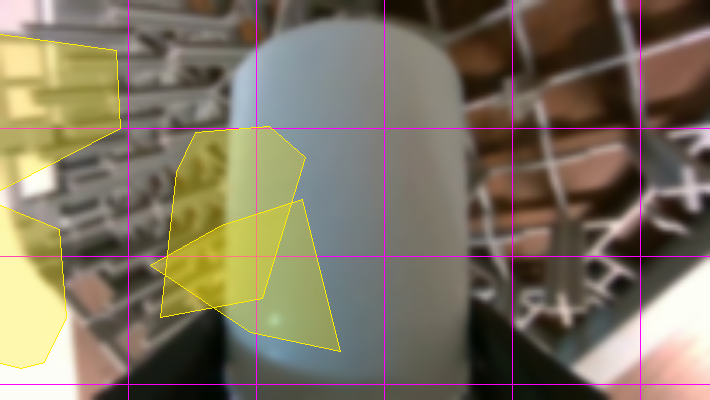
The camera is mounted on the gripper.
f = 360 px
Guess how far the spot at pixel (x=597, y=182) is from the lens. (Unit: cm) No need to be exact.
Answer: 18
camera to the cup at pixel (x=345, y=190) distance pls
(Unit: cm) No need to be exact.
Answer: 7
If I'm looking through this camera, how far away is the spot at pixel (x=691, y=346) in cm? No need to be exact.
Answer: 19
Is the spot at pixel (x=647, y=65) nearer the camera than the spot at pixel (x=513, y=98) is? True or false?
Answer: False.
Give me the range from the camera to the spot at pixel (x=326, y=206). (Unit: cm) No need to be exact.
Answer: 7
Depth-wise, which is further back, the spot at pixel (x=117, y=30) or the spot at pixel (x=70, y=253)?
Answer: spot at pixel (x=70, y=253)
